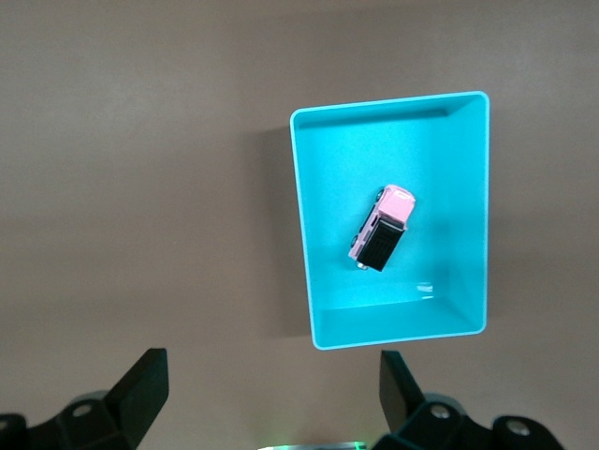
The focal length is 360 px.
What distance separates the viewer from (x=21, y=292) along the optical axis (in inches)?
22.88

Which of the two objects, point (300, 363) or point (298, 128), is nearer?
point (298, 128)

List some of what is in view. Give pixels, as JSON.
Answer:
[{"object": "bin", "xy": [306, 235]}]

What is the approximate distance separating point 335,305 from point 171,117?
0.385 meters

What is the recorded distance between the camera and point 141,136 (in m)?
0.534

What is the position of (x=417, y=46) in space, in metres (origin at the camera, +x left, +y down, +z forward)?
(-0.166, -0.258, 0.515)

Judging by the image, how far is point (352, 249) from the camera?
556 mm

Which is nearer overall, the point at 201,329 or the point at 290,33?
the point at 290,33

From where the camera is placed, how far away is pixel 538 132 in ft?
1.781

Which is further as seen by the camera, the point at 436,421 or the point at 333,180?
the point at 333,180

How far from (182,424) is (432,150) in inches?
24.64

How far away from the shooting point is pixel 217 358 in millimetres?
612

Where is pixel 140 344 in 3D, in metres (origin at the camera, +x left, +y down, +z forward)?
(0.270, 0.198, 0.604)

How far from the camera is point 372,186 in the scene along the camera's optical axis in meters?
0.555

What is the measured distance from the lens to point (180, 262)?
575 mm

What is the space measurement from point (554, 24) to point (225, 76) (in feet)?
1.562

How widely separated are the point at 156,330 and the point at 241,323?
14.1 centimetres

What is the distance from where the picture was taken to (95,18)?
0.500 meters
